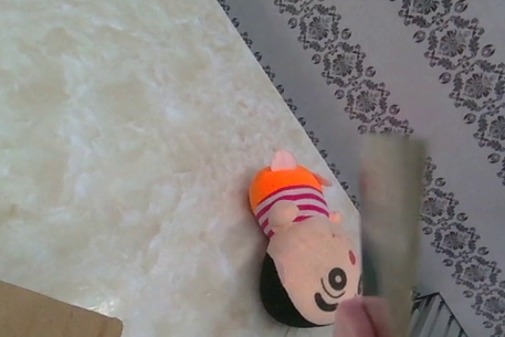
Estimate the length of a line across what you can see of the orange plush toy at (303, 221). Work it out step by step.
True size ≈ 17.1 cm
Edges: (297, 162), (315, 326)
Size in the image = √((315 − 297)² + (326 − 162)²) = 165 px
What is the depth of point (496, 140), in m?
0.54
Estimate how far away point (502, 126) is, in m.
0.53
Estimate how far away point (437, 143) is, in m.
0.58
